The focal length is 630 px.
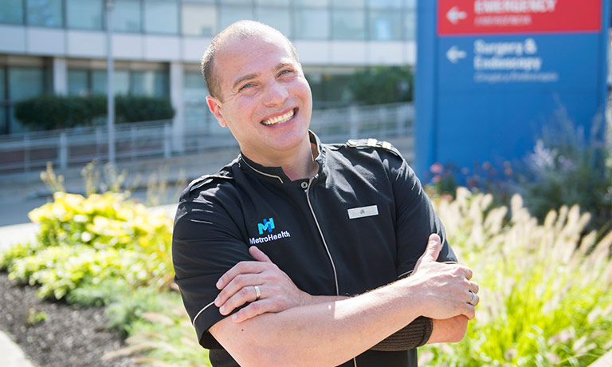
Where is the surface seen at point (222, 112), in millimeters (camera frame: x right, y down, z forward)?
(-317, -272, 2387)

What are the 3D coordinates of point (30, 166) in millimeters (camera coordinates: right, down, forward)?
(-9679, -602, 22031)

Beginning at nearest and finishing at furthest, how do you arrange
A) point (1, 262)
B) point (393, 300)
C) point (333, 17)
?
point (393, 300), point (1, 262), point (333, 17)

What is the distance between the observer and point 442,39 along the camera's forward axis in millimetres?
8500

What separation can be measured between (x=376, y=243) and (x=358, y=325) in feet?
1.32

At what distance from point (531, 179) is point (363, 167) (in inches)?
245

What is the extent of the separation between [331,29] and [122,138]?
1444 centimetres

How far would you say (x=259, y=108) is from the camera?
228cm

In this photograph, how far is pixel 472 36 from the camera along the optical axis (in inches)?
331

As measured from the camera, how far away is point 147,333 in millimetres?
4168

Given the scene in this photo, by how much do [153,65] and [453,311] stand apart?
31.2 meters

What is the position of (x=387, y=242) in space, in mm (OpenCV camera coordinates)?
(303, 220, 2326)

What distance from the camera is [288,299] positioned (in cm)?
201

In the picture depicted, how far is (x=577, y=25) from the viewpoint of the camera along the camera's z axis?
8.09 m

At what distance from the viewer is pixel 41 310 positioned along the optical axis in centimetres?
554

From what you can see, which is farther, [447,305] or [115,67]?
[115,67]

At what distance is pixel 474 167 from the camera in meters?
8.59

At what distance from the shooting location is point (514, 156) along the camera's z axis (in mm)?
8438

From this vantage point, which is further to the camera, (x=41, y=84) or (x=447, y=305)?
(x=41, y=84)

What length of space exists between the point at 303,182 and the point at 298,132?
189mm

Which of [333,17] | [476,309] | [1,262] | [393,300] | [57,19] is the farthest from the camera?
[333,17]

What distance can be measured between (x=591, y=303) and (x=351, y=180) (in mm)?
2428

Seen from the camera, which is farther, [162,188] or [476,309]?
[162,188]
